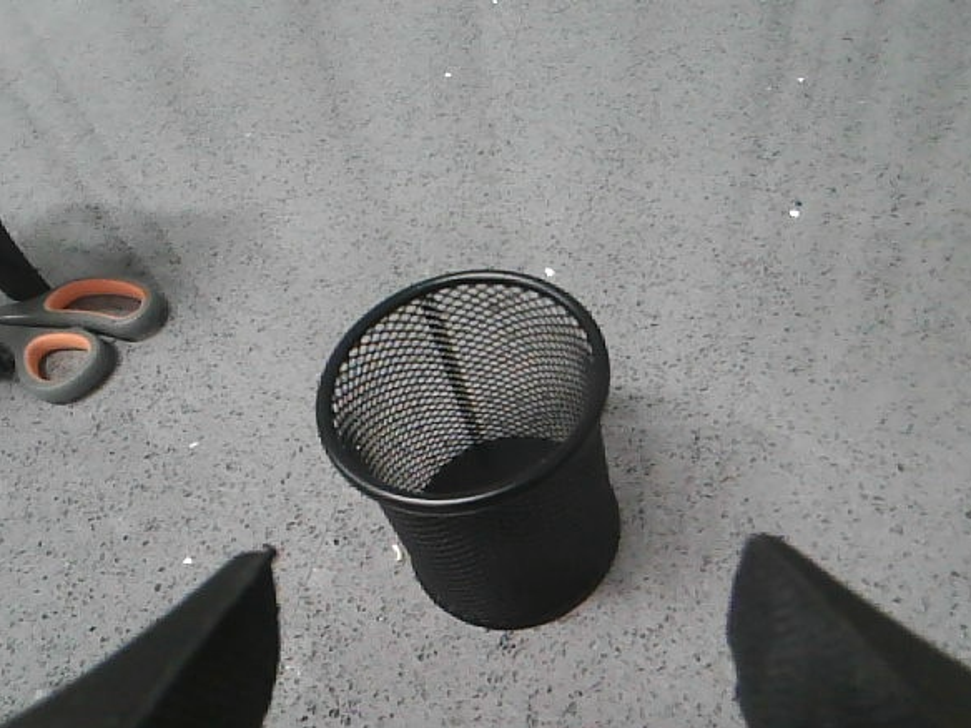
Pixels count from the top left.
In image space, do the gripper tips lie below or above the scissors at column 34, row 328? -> Below.
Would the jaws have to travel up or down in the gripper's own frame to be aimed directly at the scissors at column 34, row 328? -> Down.
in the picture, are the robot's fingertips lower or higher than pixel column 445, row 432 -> Lower.
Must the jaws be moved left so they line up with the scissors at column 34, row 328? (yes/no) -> Yes.
